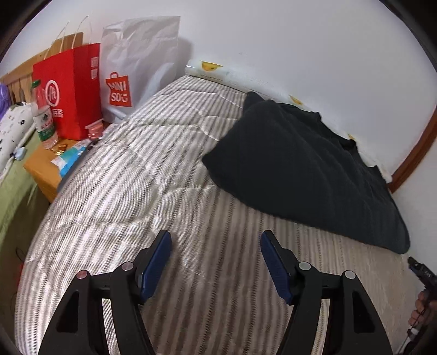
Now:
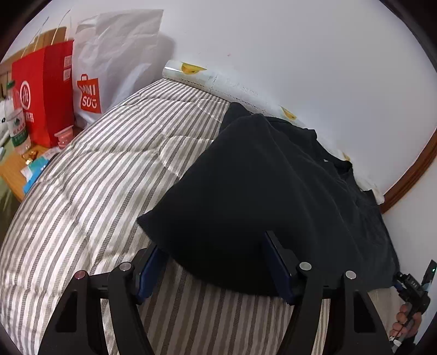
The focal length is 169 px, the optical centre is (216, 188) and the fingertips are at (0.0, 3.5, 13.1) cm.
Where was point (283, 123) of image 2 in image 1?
[292, 108]
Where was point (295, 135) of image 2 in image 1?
[303, 117]
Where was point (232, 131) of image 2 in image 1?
[251, 113]
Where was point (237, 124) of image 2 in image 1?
[255, 108]
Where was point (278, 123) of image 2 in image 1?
[288, 108]
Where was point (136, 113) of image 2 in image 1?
[174, 101]
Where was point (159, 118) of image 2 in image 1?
[194, 104]
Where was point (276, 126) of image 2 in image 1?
[287, 110]
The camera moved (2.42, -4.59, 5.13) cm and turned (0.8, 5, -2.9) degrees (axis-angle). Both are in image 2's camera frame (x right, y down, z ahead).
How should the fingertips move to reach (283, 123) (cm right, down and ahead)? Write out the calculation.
Match in image 1: (292, 108)
Lens distortion: too large to triangulate
Estimated depth ≈ 29.5 cm
Right of the camera ≈ 13.1 cm
Down from the camera ≈ -12.9 cm
Offset = (right, down, depth) − fingertips = (13.1, -12.9, 29.5) − (0.0, 3.5, 13.1) = (13.1, -16.4, 16.4) cm
Is that point where the fingertips would close? no
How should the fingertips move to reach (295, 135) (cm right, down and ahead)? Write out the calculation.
Match in image 1: (303, 117)
Lens distortion: too large to triangulate
Estimated depth ≈ 29.6 cm
Right of the camera ≈ 15.7 cm
Down from the camera ≈ -10.6 cm
Offset = (right, down, depth) − fingertips = (15.7, -10.6, 29.6) − (0.0, 3.5, 13.1) = (15.7, -14.1, 16.5) cm
Is that point where the fingertips would close? no
